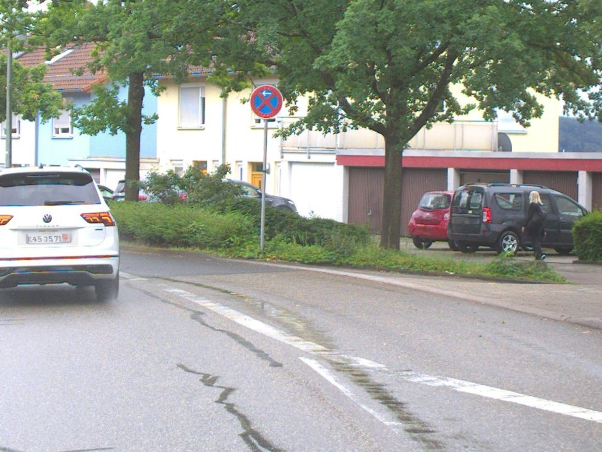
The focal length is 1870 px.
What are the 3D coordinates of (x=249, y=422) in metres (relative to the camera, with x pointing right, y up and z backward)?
(-0.32, -1.22, -11.73)

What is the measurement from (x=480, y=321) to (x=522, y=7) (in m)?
14.6

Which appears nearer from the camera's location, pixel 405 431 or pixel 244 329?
pixel 405 431

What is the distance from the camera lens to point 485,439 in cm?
1095

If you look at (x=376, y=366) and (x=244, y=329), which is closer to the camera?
(x=376, y=366)

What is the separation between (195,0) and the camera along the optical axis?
35847 mm

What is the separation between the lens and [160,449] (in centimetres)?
1051

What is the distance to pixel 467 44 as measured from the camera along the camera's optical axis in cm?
3407

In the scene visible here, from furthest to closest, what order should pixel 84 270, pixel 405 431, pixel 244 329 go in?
pixel 84 270 > pixel 244 329 > pixel 405 431

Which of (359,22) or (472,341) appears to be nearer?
(472,341)

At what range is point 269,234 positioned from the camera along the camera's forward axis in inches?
1310

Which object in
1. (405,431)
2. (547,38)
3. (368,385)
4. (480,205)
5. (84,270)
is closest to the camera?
(405,431)

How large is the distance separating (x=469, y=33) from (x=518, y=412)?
23.1 m

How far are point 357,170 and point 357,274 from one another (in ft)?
95.4

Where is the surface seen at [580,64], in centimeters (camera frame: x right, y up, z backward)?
(564, 325, -3785)

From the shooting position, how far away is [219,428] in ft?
37.7

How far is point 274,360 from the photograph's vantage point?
609 inches

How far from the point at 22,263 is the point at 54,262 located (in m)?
0.37

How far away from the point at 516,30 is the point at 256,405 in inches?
737

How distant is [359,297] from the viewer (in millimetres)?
23002

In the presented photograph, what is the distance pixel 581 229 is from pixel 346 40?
10.3 meters

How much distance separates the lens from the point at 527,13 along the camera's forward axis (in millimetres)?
32910

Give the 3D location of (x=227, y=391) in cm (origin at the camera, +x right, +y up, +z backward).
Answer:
(-52, -117, -1326)
